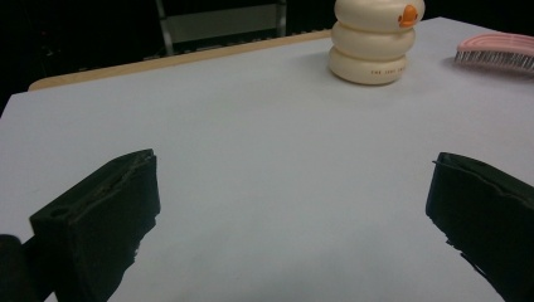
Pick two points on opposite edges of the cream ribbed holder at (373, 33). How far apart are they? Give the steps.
Physical size ≈ 9.4 cm
Edges: (333, 42), (413, 42)
Apparent size = 413 - 333 = 80 px
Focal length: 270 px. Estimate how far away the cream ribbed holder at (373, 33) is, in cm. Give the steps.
Depth = focal length × physical size / apparent size = 270 × 9.4 / 80 = 31.7 cm
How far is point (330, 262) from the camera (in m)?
0.17
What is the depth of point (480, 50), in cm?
37.3
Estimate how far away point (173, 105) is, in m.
0.32
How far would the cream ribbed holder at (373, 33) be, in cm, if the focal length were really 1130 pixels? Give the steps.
Depth = focal length × physical size / apparent size = 1130 × 9.4 / 80 = 132.8 cm
